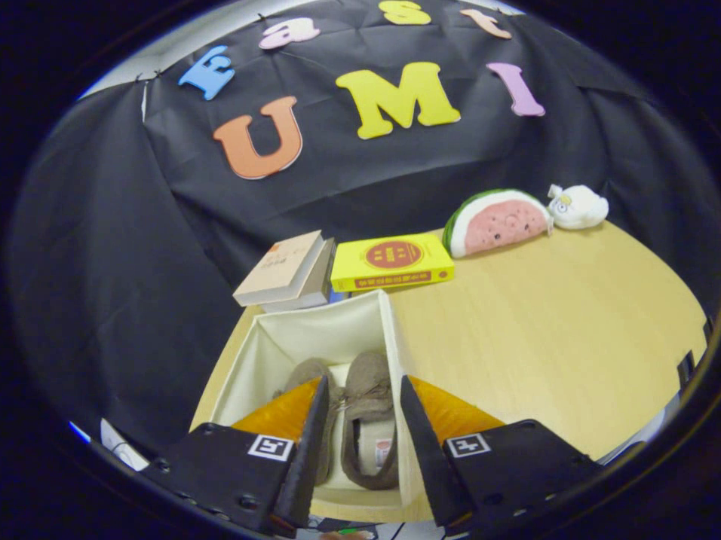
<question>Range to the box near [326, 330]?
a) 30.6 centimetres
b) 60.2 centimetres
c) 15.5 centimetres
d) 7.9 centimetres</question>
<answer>a) 30.6 centimetres</answer>
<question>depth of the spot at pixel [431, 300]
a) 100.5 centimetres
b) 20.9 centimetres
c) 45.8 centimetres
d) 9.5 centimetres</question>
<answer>c) 45.8 centimetres</answer>
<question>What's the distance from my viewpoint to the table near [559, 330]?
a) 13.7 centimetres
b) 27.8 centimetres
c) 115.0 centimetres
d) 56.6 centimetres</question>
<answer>b) 27.8 centimetres</answer>
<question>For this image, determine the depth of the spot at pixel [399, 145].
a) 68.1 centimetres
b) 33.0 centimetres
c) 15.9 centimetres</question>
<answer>a) 68.1 centimetres</answer>
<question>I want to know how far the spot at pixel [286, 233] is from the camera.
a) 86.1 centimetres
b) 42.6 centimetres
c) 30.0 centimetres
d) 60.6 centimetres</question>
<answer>a) 86.1 centimetres</answer>
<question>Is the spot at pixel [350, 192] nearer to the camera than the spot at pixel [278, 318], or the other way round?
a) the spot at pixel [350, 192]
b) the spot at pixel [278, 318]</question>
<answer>b) the spot at pixel [278, 318]</answer>
